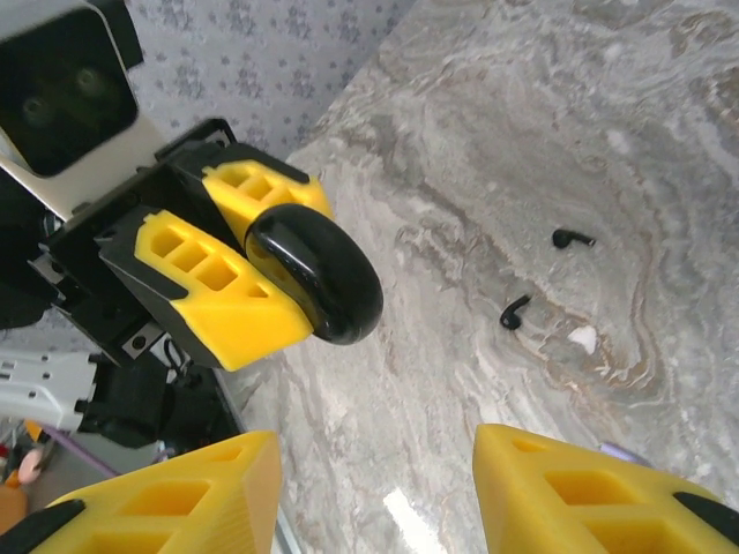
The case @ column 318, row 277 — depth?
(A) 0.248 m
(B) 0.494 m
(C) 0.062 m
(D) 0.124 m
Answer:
D
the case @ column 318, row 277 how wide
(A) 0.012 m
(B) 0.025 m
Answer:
B
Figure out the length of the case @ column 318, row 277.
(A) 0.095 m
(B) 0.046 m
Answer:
B
